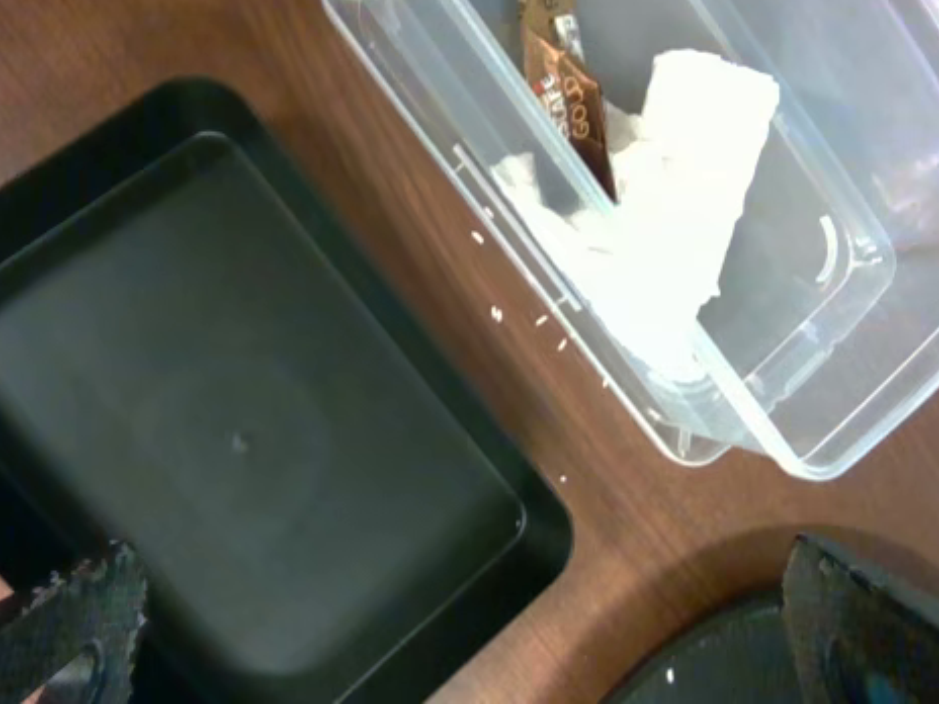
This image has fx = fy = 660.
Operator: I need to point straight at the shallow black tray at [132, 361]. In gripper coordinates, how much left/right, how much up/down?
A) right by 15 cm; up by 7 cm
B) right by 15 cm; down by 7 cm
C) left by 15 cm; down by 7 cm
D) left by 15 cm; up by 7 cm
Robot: C
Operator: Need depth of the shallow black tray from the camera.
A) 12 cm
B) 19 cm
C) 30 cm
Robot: C
